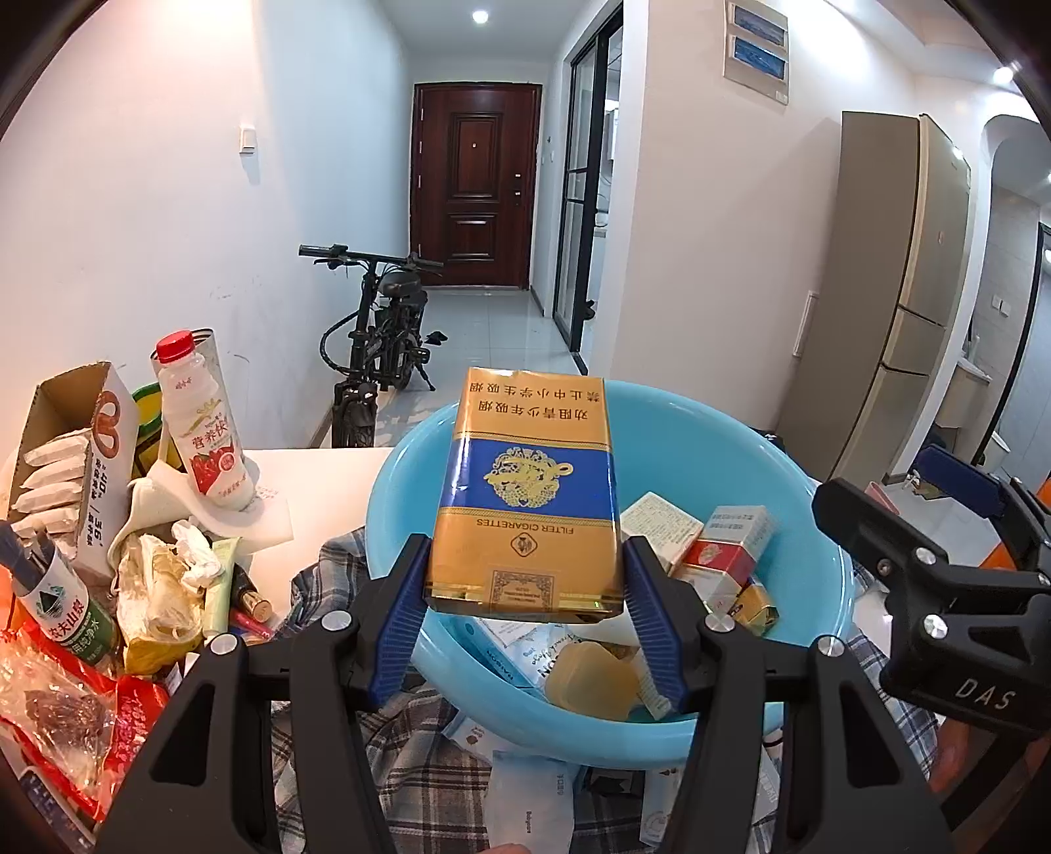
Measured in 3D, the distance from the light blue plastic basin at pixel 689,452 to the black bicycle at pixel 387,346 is one hundred forty-eight centimetres.
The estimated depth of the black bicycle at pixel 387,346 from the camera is one hundred fifty-seven centimetres.
